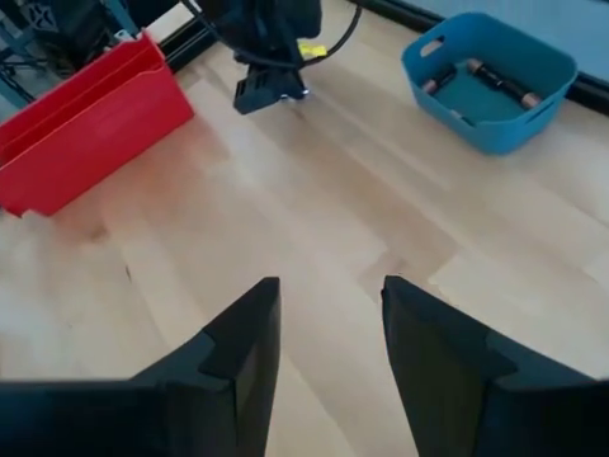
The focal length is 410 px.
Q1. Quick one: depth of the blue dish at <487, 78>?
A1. about 45.3 cm

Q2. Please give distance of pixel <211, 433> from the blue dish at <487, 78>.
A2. about 49.5 cm

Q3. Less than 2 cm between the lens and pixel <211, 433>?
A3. no

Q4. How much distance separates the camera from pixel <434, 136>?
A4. about 44.9 cm

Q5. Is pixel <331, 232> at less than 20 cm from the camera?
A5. no

